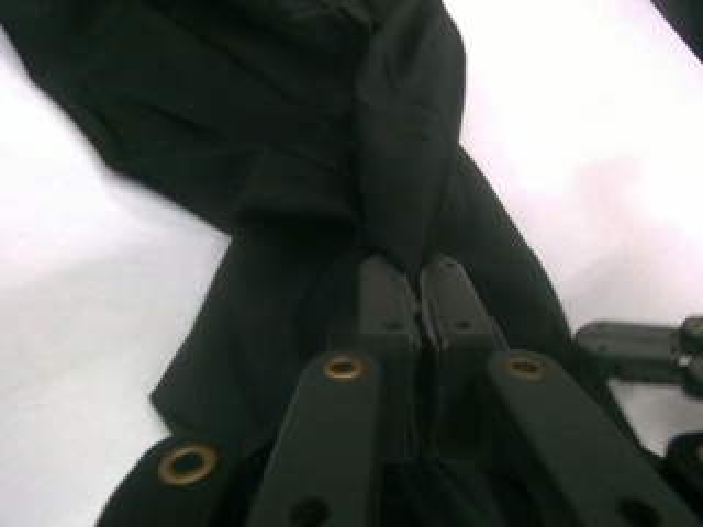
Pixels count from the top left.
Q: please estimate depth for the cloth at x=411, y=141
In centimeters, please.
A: The depth is 18.9 centimeters.
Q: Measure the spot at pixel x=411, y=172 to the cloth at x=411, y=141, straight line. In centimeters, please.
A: About 1.7 centimeters apart.
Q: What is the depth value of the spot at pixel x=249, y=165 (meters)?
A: The camera is 0.197 meters from the spot at pixel x=249, y=165.
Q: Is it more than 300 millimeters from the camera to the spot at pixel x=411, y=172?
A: nope
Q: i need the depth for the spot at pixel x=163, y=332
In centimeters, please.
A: Somewhere near 16.5 centimeters.
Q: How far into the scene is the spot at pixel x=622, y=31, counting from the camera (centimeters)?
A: Roughly 40.8 centimeters from the viewpoint.
